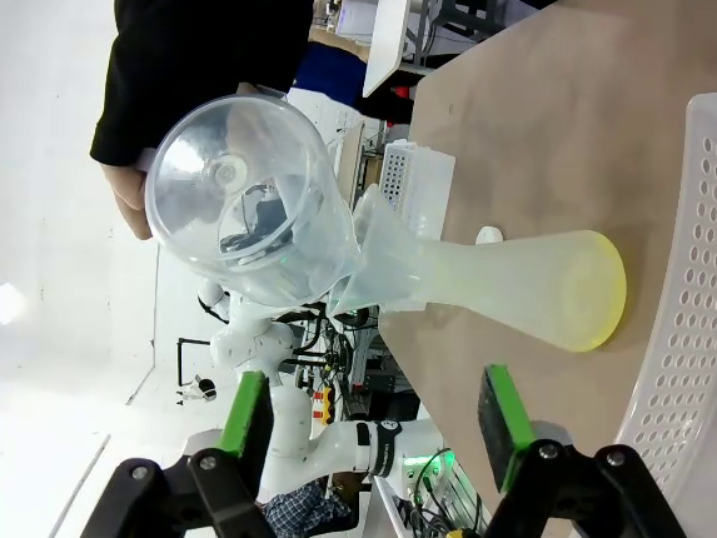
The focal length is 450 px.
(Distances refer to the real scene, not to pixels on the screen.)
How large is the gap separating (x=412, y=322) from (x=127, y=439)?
133.52 inches

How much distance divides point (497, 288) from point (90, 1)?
4712mm

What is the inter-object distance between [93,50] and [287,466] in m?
4.207

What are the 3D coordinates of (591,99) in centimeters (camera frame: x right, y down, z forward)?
(22.5, -16.4, 37.7)

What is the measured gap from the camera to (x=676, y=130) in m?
0.271

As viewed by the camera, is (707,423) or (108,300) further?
(108,300)

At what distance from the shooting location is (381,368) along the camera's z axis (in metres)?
2.134

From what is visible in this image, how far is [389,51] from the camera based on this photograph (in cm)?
129.1

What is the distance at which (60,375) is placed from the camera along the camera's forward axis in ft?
11.989

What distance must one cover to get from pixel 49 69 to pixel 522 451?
15.692ft

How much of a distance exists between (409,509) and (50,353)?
447.4 cm

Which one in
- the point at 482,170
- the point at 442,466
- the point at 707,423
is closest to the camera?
the point at 707,423

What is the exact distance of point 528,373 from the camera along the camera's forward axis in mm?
444

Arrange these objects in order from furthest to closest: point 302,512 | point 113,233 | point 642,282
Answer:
point 113,233, point 302,512, point 642,282

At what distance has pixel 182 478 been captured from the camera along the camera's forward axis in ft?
0.303

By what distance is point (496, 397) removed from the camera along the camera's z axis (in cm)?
11.8

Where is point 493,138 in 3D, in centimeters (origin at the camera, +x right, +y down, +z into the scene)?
(18.5, -17.8, 58.3)

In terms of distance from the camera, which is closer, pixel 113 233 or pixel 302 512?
pixel 302 512

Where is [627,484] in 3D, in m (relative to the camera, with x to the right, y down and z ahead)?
(0.059, 0.048, 0.079)

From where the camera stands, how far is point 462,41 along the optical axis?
2.501 meters

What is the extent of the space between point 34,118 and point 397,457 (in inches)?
174.07

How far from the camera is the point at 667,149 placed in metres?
0.282
